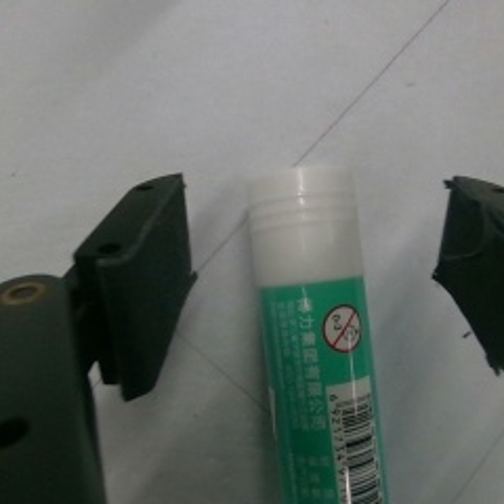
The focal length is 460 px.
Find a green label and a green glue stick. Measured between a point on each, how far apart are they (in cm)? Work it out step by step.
Green label: at (318, 349), depth ≈ 9.6 cm
Green glue stick: at (303, 202), depth ≈ 9.9 cm
Offset in the image plane ≈ 3.1 cm
Depth offset = 9.9 − 9.6 = 0.3 cm
Distance = √(offset in the image plane² + depth offset²) = √(3.1² + 0.3²) = 3.1 cm
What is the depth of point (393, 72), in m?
0.129
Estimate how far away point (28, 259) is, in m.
0.114
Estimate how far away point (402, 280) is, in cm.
12.5
